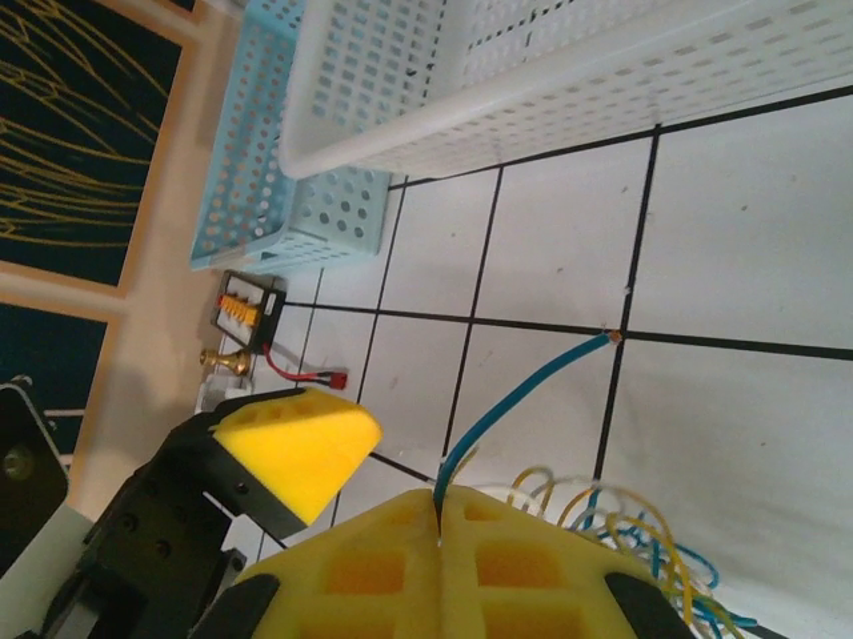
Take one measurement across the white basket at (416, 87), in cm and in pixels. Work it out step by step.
Physical size ~ 27.2 cm
Edges: (288, 89), (801, 89)
Apparent size = 801 - 288 = 513 px
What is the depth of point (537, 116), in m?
0.227
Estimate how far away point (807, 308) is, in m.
0.191
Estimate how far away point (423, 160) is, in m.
0.302
